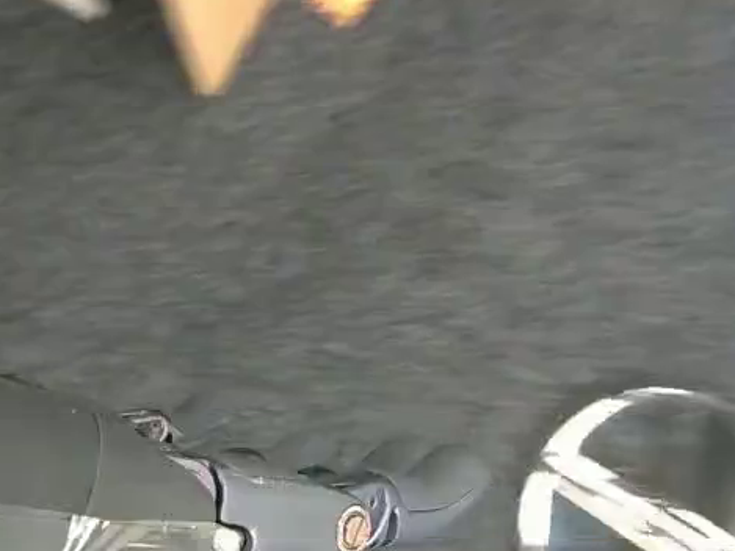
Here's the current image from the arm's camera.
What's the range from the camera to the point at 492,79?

Looks like 0.900 m.

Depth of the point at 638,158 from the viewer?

Close to 0.917 m.

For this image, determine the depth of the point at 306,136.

It's 0.875 m away.

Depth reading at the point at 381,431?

Its depth is about 0.873 m.

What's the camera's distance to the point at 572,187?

0.907 m from the camera.

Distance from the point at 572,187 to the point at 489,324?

It comes to 0.211 m.

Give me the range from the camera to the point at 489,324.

About 0.890 m.

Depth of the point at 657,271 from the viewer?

0.915 m, roughly.

